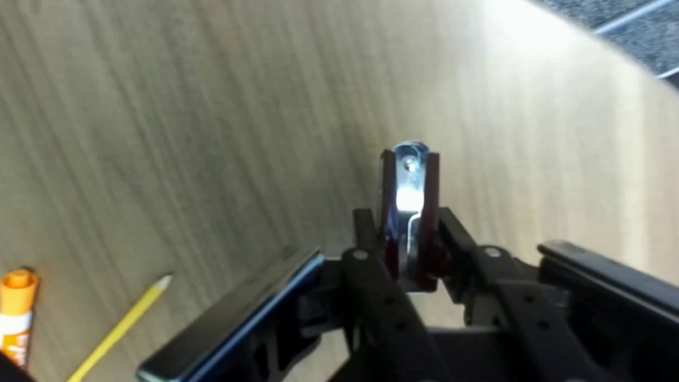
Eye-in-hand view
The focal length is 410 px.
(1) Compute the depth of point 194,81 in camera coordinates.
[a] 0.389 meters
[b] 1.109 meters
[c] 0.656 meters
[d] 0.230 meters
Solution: [d]
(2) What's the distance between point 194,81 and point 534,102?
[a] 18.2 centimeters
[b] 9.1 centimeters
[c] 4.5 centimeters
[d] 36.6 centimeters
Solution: [a]
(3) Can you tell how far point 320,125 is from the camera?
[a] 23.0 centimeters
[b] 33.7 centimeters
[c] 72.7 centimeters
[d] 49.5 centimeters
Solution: [a]
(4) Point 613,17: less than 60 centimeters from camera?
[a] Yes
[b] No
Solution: [b]
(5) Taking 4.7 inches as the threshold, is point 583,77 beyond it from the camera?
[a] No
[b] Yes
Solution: [b]
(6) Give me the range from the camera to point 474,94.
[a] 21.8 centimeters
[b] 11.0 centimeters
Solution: [a]
